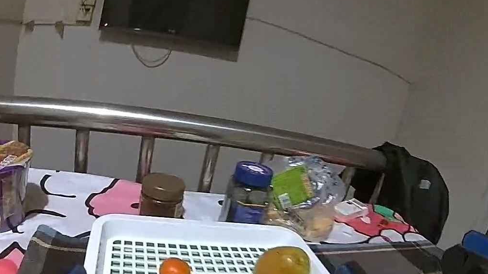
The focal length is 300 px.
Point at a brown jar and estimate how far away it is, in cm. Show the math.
Pixel: (162, 196)
Opposite edges: (140, 193), (184, 197)
Size in the image = sqrt((184 - 140)^2 + (197 - 193)^2) = 44 px
Real size ≈ 7.1 cm
Depth = focal length * real size / size in the image = 300 * 7.1 / 44 = 48.4 cm
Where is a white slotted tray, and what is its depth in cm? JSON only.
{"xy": [195, 225], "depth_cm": 43.2}
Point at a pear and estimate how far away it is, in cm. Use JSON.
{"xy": [281, 273], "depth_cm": 32.2}
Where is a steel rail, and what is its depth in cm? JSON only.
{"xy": [128, 116], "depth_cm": 58.1}
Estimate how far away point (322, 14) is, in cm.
155.0
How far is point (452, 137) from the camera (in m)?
1.492
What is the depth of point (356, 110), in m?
1.852
